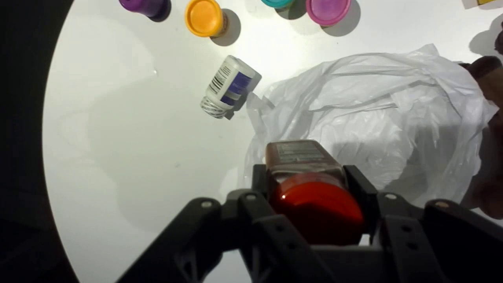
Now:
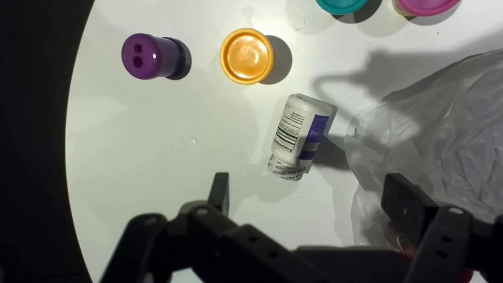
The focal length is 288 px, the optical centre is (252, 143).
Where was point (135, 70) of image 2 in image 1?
[124, 2]
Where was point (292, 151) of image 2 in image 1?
[217, 94]
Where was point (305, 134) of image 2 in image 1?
[228, 84]
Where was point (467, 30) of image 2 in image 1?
[355, 47]
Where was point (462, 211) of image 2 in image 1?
on the gripper
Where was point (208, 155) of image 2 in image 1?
[164, 86]
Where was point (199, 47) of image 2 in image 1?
[179, 2]
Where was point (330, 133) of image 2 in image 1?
[253, 94]
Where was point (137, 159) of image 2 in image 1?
[109, 75]
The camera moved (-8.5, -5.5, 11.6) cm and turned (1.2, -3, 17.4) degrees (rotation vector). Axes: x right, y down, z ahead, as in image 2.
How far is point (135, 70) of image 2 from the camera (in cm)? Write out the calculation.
In image 1: (124, 2)
Lens distortion: small
Corrected for the turn = (124, 2) rotated by (-1.2, 3, -17.4) degrees = (109, 54)
Disparity in x = 109 − 135 = -26 px
Pixels from centre = 109 − 252 = -143 px
Depth = (focal length × move right − pixels from centre × move ahead) ÷ disparity = (288 × (-8.5) − (-143) × 11.6) ÷ (-26) = (-2448 − (-1658.8)) ÷ (-26) = -789.2 ÷ (-26) = 30.4 cm
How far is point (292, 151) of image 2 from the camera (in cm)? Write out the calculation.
In image 1: (217, 94)
Lens distortion: small
Corrected for the turn = (217, 94) rotated by (-1.2, 3, -17.4) degrees = (220, 111)
Disparity in x = 220 − 292 = -72 px
Pixels from centre = 220 − 252 = -32 px
Depth = (focal length × move right − pixels from centre × move ahead) ÷ disparity = (288 × (-8.5) − (-32) × 11.6) ÷ (-72) = (-2448 − (-371.2)) ÷ (-72) = -2076.8 ÷ (-72) = 28.8 cm
